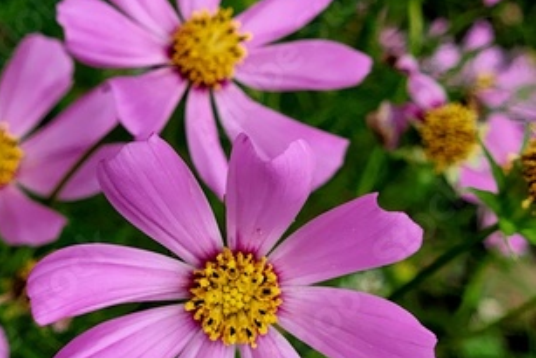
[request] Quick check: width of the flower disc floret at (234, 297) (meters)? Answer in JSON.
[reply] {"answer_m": 0.016}
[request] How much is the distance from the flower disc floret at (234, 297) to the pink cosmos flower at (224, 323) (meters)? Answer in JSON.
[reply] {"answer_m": 0.006}
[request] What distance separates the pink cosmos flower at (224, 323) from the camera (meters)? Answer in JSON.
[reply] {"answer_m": 0.264}
